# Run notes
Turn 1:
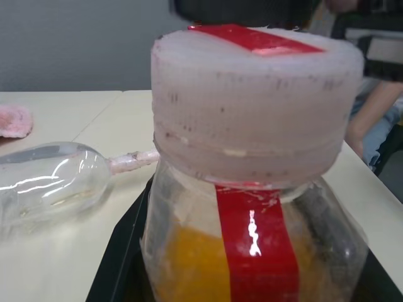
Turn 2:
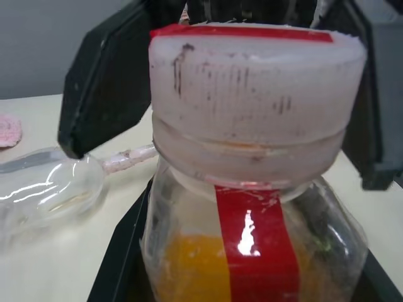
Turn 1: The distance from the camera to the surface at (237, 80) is 6.4 centimetres.
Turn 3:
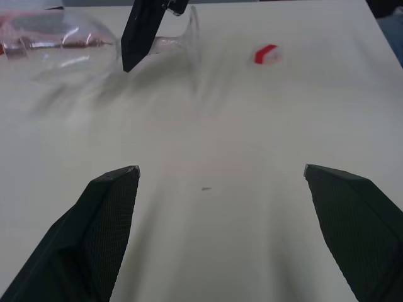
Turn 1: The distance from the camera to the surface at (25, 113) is 39.5 centimetres.
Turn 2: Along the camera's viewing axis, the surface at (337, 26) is 6.4 centimetres out.
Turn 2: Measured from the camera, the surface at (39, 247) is 19.5 centimetres away.
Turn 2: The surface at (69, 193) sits 20.6 centimetres from the camera.
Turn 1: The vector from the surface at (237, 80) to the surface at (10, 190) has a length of 20.3 centimetres.
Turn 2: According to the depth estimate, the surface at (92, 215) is 21.9 centimetres from the camera.
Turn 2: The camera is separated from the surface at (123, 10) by 6.3 centimetres.
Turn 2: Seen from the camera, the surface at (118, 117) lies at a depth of 6.5 centimetres.
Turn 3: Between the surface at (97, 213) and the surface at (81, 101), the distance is 22.8 centimetres.
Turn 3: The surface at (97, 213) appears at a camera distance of 6.5 centimetres.
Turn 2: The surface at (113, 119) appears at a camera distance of 6.3 centimetres.
